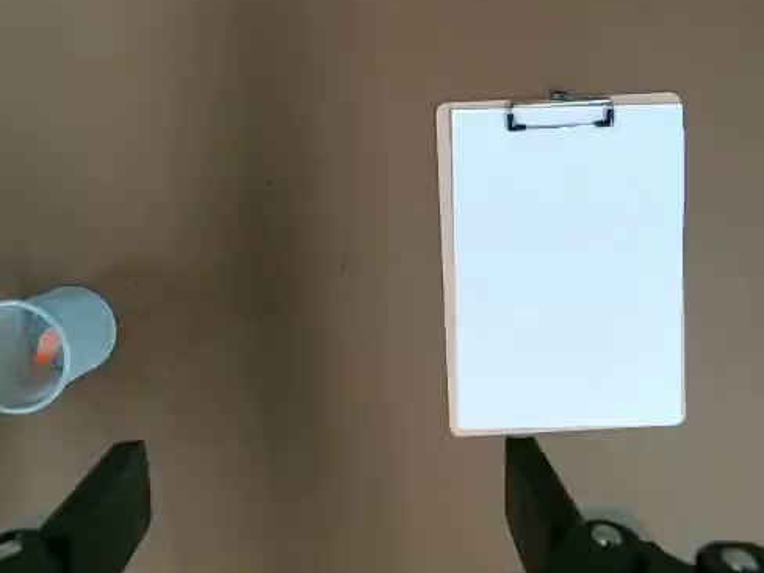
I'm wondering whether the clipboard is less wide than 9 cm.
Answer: No
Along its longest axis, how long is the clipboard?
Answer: 31.4 cm
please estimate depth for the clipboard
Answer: 55.9 cm
